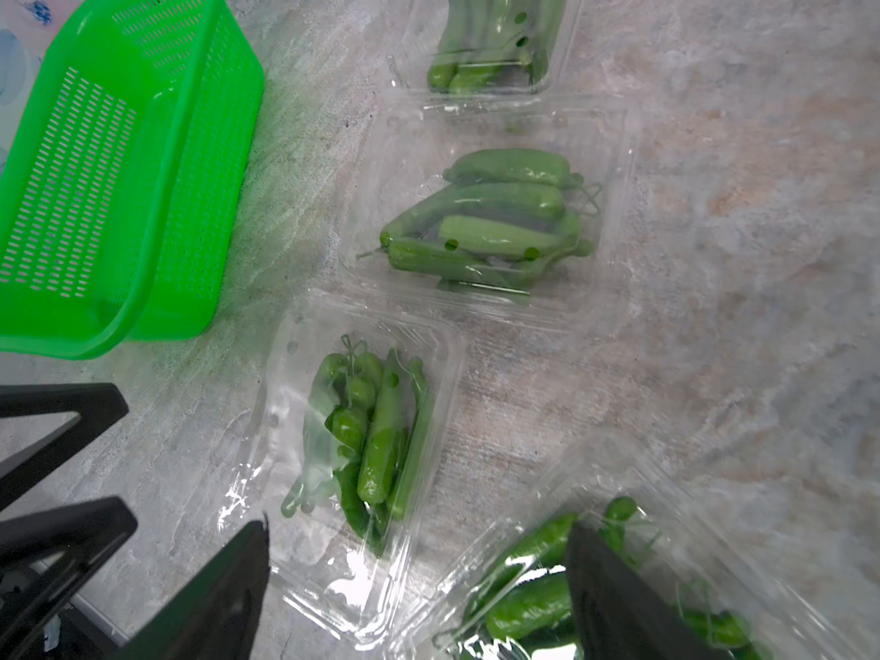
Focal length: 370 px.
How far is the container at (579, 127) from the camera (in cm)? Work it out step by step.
True span ≈ 22.5 cm
Edges: (355, 191), (623, 216)
Apparent span = √((623 − 355)² + (216 − 191)²) = 269 px
Distance = focal length × true span / apparent span = 370 × 22.5 / 269 = 30.9 cm
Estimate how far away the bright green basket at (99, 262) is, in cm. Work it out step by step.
True span ≈ 25.2 cm
Edges: (9, 154), (236, 203)
Apparent span = √((236 − 9)² + (203 − 154)²) = 232 px
Distance = focal length × true span / apparent span = 370 × 25.2 / 232 = 40.2 cm
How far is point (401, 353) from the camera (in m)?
0.29
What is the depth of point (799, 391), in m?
0.20
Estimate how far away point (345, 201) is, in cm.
34.9
